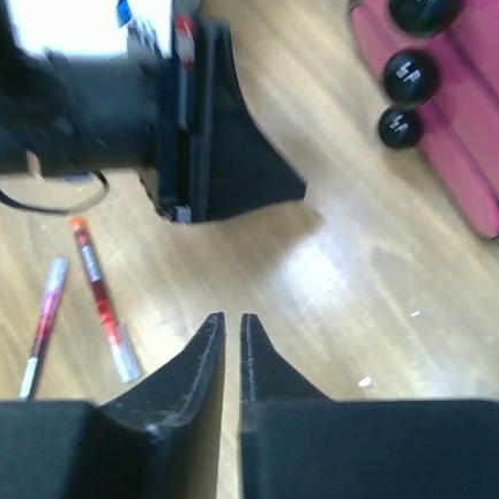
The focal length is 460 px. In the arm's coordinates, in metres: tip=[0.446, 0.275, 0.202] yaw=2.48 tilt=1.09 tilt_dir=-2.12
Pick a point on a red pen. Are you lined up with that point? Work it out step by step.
Red pen: at (116, 332)
Where the gripper would land if lowered vertically: (298, 343)
Offset right in the image ≈ -0.140 m
Offset up in the image ≈ 0.011 m
Image right, in the arm's axes = (cos(yaw), sin(yaw)) = (cos(2.48), sin(2.48)) = (-0.789, 0.614)
Image up, in the arm's axes = (-sin(yaw), cos(yaw)) = (-0.614, -0.789)
Move = offset right * image right + offset up * image up = -0.140 * (-0.789, 0.614) + 0.011 * (-0.614, -0.789) = (0.104, -0.095) m
Goal = tip + move = (0.446, 0.275) + (0.104, -0.095) = (0.550, 0.180) m
Length of the move = sqrt(0.104^2 + (-0.095)^2) = 0.141 m
Lined up (within 0.02 m)? 0.141 >= 0.02, so no
